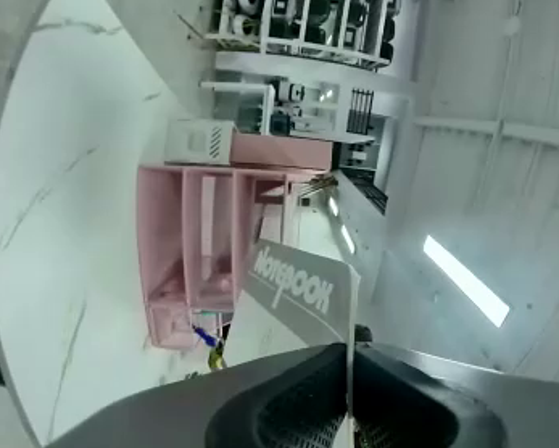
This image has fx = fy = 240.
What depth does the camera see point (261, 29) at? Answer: I'd say 218.1 cm.
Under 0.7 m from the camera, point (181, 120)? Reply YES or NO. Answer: YES
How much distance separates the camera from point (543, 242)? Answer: Its depth is about 110.9 cm.
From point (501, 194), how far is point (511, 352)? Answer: I'd say 140.8 cm.
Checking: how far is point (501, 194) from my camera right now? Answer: The depth is 155.2 cm.
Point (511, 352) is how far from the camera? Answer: About 126.5 cm.
